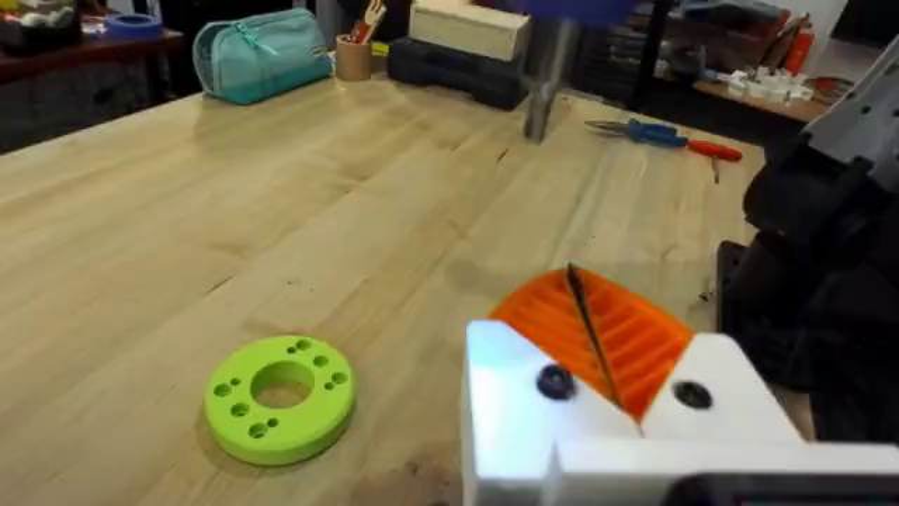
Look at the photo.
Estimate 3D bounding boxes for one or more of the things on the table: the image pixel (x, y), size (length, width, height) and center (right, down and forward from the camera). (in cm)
green plastic ring: [250, 432]; [8.5, 8.3, 1.9]; [-10.4, 9.2, 31.7] cm

